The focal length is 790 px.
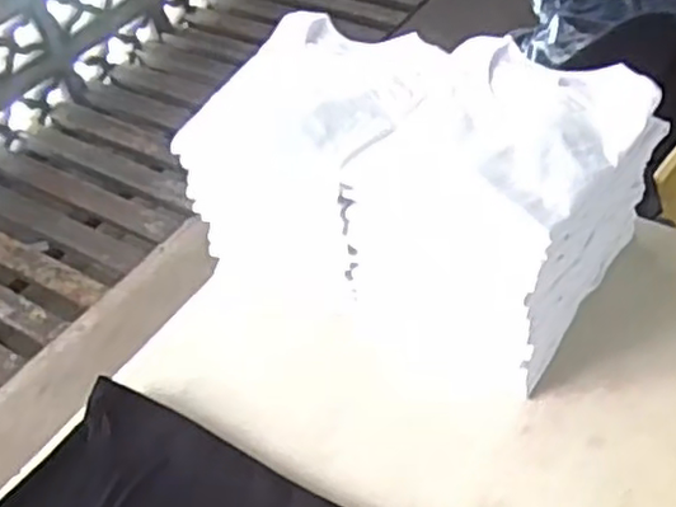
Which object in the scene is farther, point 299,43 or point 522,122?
point 299,43

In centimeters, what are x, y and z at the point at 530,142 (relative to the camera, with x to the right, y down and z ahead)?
(17.7, -10.2, 71.6)

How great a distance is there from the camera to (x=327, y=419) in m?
0.815

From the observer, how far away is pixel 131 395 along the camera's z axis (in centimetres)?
83.2

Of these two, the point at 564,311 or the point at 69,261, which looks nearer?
the point at 564,311

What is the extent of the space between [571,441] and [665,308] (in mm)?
196

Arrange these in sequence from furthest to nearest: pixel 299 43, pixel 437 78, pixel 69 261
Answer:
pixel 69 261
pixel 299 43
pixel 437 78

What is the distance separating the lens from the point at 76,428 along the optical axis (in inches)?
33.00

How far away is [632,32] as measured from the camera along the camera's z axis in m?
1.504

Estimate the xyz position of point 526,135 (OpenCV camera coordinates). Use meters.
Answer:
(0.175, -0.110, 0.723)

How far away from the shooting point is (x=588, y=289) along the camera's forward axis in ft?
2.698

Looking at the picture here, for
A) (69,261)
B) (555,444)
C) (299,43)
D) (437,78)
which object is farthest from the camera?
(69,261)

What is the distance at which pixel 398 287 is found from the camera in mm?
815

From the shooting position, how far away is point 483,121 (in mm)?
751

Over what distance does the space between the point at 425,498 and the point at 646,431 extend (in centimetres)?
22.3

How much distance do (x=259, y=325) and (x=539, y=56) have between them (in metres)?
1.879

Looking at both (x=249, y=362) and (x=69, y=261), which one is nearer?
(x=249, y=362)

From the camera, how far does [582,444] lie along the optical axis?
0.730 meters

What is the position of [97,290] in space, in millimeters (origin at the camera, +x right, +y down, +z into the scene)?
(-666, 105, 2263)

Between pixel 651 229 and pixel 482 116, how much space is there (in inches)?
10.91

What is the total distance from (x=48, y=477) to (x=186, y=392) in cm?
15.4

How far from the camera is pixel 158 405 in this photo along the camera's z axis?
82.9 cm

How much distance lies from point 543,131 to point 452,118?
3.52 inches
